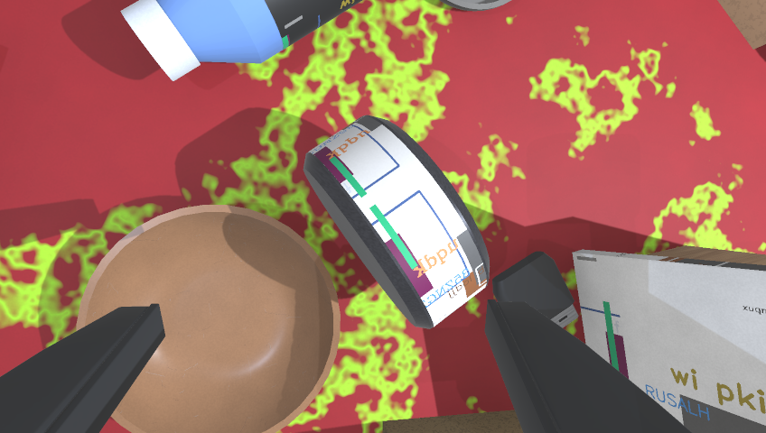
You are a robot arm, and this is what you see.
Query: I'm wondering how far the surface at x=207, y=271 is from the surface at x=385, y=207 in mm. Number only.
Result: 108
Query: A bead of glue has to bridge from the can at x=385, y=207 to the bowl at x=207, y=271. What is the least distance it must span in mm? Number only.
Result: 15
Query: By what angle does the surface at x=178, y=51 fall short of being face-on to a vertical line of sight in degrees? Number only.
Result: 47
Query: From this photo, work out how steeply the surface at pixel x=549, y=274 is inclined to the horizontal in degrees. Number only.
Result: 0
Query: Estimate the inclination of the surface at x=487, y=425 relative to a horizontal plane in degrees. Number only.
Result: 90
